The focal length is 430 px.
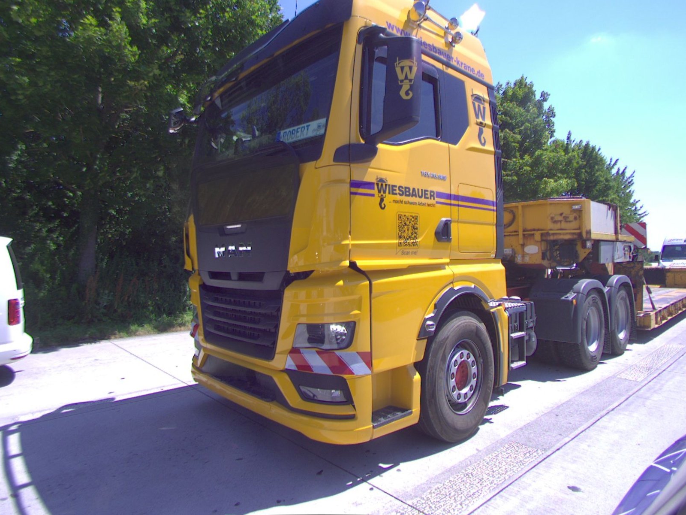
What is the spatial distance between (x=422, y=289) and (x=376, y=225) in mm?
613

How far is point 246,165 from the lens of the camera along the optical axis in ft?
11.1

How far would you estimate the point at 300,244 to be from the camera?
9.43 ft

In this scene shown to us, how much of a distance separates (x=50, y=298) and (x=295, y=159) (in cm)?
960

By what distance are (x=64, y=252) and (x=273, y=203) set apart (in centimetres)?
1170

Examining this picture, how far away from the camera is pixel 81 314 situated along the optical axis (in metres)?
9.66

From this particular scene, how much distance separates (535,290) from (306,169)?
435cm

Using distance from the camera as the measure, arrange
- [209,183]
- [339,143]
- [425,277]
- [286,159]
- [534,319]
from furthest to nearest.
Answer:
[534,319], [209,183], [425,277], [286,159], [339,143]

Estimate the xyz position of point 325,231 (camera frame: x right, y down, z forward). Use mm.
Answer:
(-112, -159, 2737)

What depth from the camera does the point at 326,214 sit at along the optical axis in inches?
108

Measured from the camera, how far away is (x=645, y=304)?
330 inches

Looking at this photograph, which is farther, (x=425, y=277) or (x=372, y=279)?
(x=425, y=277)

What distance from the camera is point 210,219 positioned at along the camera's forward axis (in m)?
3.80

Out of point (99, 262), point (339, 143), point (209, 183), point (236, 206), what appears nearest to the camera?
point (339, 143)

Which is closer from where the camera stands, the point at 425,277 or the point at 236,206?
the point at 425,277

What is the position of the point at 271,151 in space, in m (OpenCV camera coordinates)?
(-0.54, -0.77, 3.17)

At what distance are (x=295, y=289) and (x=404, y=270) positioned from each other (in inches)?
31.6

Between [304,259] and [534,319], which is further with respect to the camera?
[534,319]

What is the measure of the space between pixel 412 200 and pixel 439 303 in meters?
1.47

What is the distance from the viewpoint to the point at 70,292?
31.9 ft

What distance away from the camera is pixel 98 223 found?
12758 millimetres

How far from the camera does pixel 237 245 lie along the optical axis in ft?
11.3

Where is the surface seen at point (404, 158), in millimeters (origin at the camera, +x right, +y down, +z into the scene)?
(449, -695, 3115)
